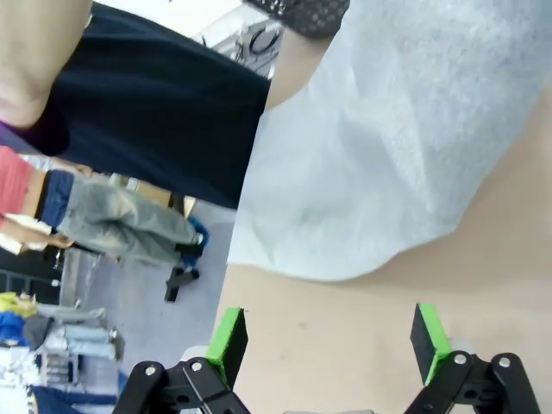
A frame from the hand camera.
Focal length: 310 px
When you look at this photo, can you tell me which of the two, the spot at [249, 217] or the spot at [475, 273], is positioned farther away from the camera that took it?
A: the spot at [475, 273] B: the spot at [249, 217]
-> B
When you look at this photo, can you tell me which of the two, the spot at [50, 287] or the spot at [318, 300], is positioned farther away from the camera that took it?
A: the spot at [318, 300] B: the spot at [50, 287]
-> B
When you look at this photo, can you tell me which of the two, the spot at [157, 260] or the spot at [260, 319], is positioned farther away from the camera that took it?
A: the spot at [260, 319] B: the spot at [157, 260]
-> B
Depth to the spot at [58, 171], please.
A: 21 cm B: 40 cm C: 141 cm D: 75 cm
-> C
